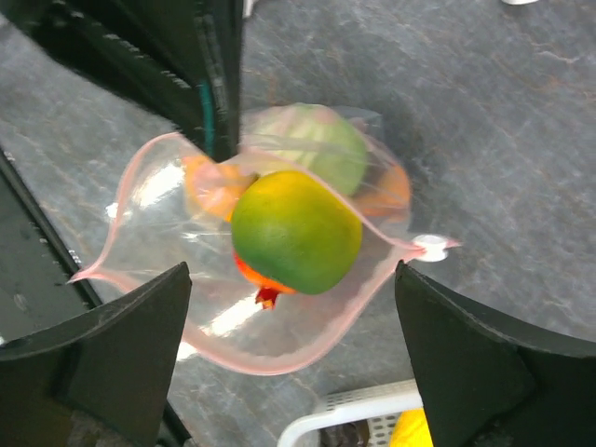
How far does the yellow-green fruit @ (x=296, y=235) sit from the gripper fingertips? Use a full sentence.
The yellow-green fruit @ (x=296, y=235) sits 3.3 cm from the gripper's fingertips.
